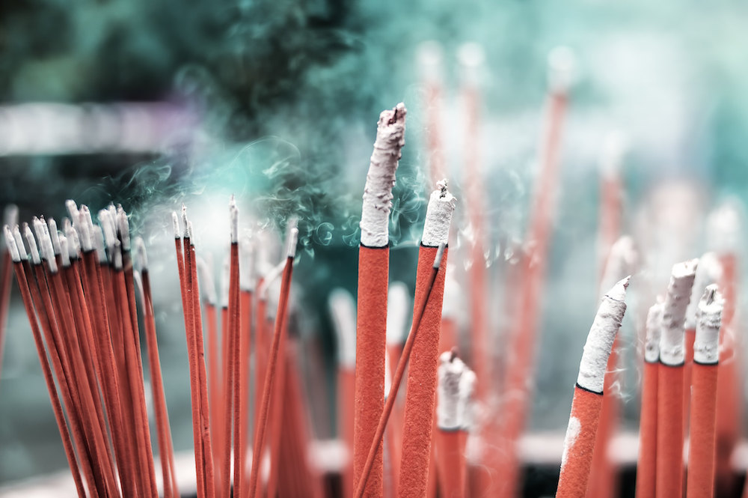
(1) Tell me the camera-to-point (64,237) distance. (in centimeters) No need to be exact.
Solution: Close to 28 centimeters.
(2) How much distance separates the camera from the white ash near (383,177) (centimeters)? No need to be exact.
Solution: 27 centimeters, roughly.
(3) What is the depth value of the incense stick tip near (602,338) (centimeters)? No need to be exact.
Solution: The incense stick tip near (602,338) sits about 26 centimeters away.
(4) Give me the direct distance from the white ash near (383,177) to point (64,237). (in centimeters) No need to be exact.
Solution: They're about 11 centimeters apart.
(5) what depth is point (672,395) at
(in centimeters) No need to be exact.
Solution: Around 30 centimeters.
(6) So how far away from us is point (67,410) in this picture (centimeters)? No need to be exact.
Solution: Its depth is about 30 centimeters.
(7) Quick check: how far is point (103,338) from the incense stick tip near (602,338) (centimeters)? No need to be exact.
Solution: Straight line: 16 centimeters.
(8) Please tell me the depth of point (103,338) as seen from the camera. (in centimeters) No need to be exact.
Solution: Its depth is about 29 centimeters.
